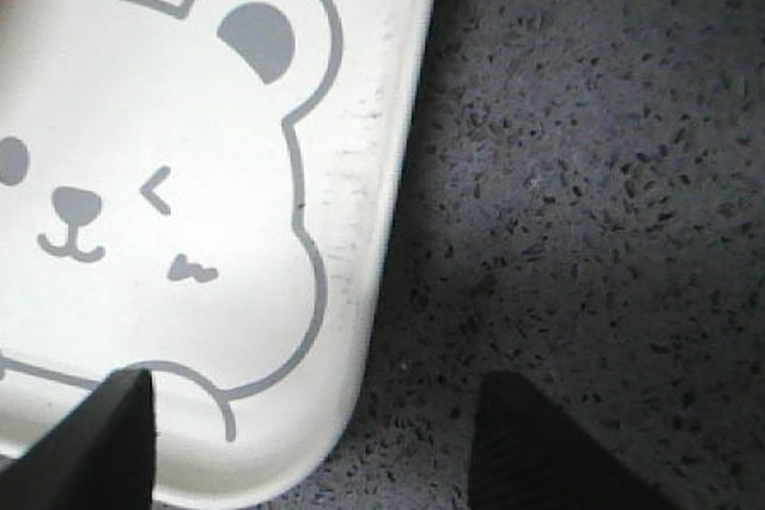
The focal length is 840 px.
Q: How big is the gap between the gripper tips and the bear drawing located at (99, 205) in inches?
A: I'd put it at 3.3 inches.
